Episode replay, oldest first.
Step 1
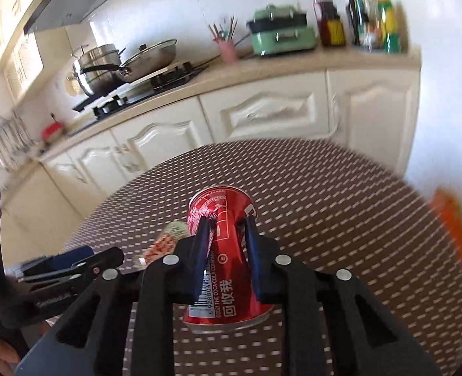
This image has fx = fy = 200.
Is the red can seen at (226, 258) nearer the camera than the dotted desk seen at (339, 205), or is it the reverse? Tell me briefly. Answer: The red can is closer to the camera.
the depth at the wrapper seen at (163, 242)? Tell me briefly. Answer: Roughly 219 mm.
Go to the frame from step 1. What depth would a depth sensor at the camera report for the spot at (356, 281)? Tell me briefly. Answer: It's about 63 mm away.
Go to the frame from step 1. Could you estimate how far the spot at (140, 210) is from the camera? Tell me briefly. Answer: 291 mm or so.
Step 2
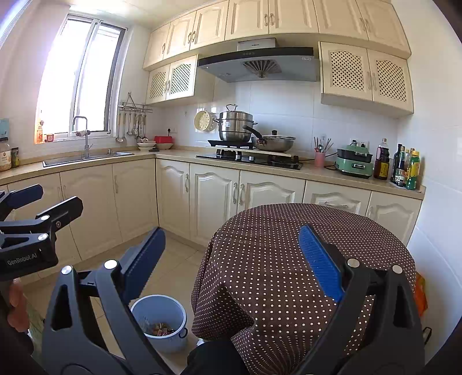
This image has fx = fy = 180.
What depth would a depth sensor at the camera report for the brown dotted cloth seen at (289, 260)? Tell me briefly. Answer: Approximately 331 mm.
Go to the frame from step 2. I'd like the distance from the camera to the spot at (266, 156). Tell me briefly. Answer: Roughly 1332 mm.
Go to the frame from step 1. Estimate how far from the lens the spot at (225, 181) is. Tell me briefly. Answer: 287 mm.
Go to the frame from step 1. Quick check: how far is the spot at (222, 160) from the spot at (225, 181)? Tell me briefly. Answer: About 59 mm.
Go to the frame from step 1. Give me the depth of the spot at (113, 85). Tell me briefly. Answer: 825 mm or so.
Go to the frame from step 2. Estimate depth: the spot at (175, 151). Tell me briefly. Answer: Approximately 1744 mm.
